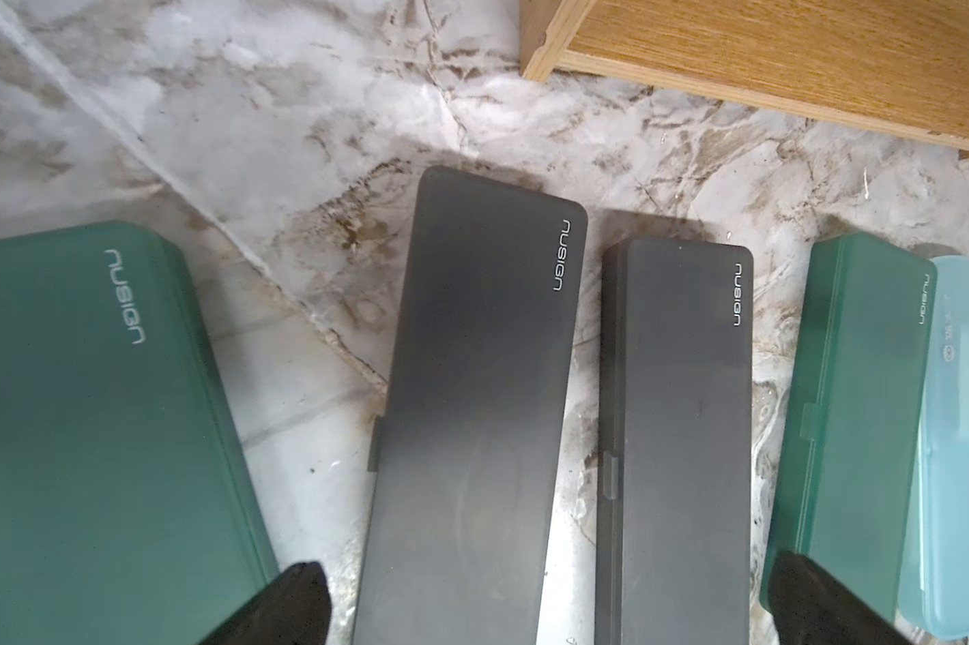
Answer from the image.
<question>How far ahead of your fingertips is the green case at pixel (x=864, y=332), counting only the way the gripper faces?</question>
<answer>The green case at pixel (x=864, y=332): 0.152 m.</answer>
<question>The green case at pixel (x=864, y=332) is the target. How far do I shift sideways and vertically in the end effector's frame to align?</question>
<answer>Move 0.167 m to the right and 0.026 m down.</answer>
